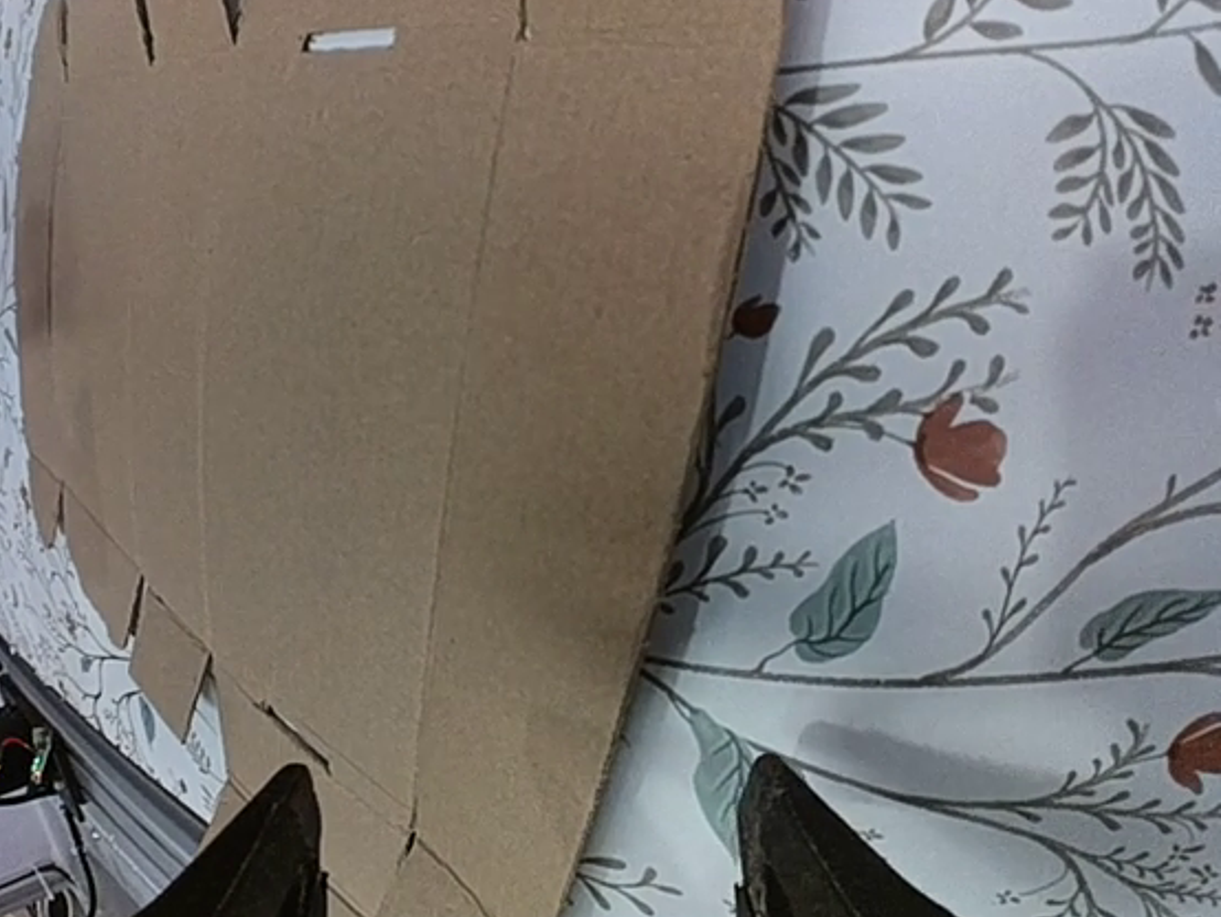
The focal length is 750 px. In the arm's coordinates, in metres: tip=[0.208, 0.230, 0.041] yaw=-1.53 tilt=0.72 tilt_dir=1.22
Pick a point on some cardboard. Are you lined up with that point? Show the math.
Cardboard: pixel (375, 256)
Spot straight below the gripper: (628, 718)
Error right in the image: about -0.060 m
Error up in the image: about 0.074 m
Image right, in the arm's axes = (cos(yaw), sin(yaw)) = (cos(-1.53), sin(-1.53)) = (0.041, -0.999)
Image up, in the arm's axes = (-sin(yaw), cos(yaw)) = (0.999, 0.041)
Move = error right * image right + error up * image up = -0.060 * (0.041, -0.999) + 0.074 * (0.999, 0.041) = (0.071, 0.063) m
New position = tip + move = (0.208, 0.230) + (0.071, 0.063) = (0.279, 0.293) m
Distance to move = sqrt(0.071^2 + 0.063^2) = 0.095 m
Lined up (within 0.02 m)? 0.095 >= 0.02, so no
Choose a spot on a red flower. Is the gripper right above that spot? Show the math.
Red flower: pixel (959, 459)
Spot straight below the gripper: (628, 718)
Error right in the image: about 0.044 m
Error up in the image: about 0.046 m
Image right, in the arm's axes = (cos(yaw), sin(yaw)) = (cos(-1.53), sin(-1.53)) = (0.041, -0.999)
Image up, in the arm's axes = (-sin(yaw), cos(yaw)) = (0.999, 0.041)
Move = error right * image right + error up * image up = 0.044 * (0.041, -0.999) + 0.046 * (0.999, 0.041) = (0.048, -0.042) m
New position = tip + move = (0.208, 0.230) + (0.048, -0.042) = (0.256, 0.188) m
Distance to move = sqrt(0.048^2 + (-0.042)^2) = 0.064 m
Lined up (within 0.02 m)? 0.064 >= 0.02, so no
